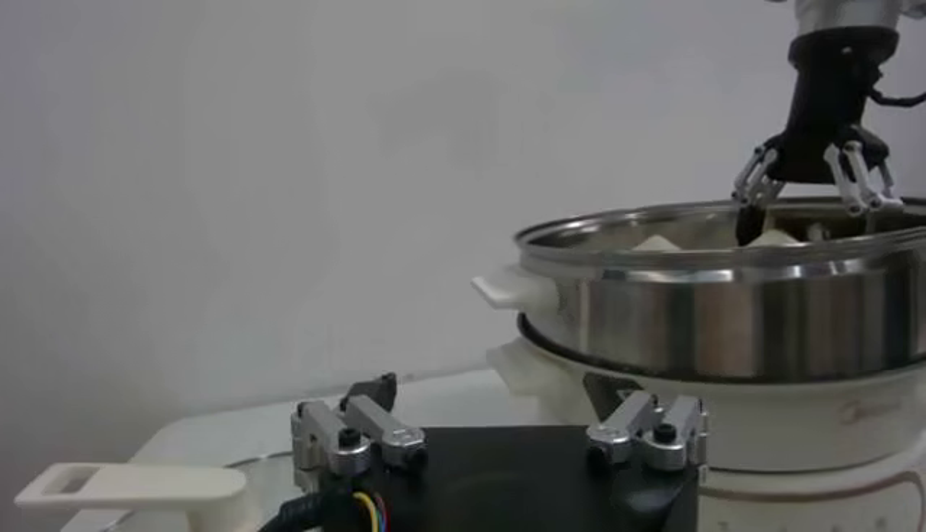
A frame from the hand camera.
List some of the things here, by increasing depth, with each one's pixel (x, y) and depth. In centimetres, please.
stainless steel steamer pot: [660, 291]; 25.8 cm
white electric cooker: [848, 456]; 26.1 cm

